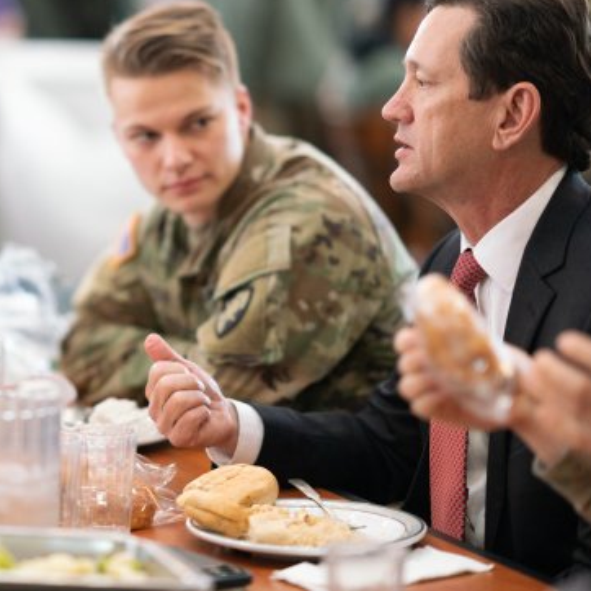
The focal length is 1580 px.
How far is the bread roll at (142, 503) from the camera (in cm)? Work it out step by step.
Edges: (144, 483), (141, 530)
Real size ≈ 6.6 cm
Size in pixels = √((144 − 141)² + (530 − 483)²) = 47 px
Depth = focal length × real size ÷ size in pixels = 1580 × 6.6 ÷ 47 = 221.9 cm
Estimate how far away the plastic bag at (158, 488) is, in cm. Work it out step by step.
Edges: (139, 454), (139, 530)
Real size ≈ 10.9 cm
Size in pixels = 530 − 454 = 76 px
Depth = focal length × real size ÷ size in pixels = 1580 × 10.9 ÷ 76 = 226.6 cm
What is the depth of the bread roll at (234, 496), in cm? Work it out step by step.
Edges: (176, 498), (277, 498)
Real size ≈ 13.7 cm
Size in pixels = 277 − 176 = 101 px
Depth = focal length × real size ÷ size in pixels = 1580 × 13.7 ÷ 101 = 214.3 cm
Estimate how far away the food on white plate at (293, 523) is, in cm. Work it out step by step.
Edges: (247, 522), (352, 532)
Real size ≈ 13.8 cm
Size in pixels = √((352 − 247)² + (532 − 522)²) = 105 px
Depth = focal length × real size ÷ size in pixels = 1580 × 13.8 ÷ 105 = 207.7 cm
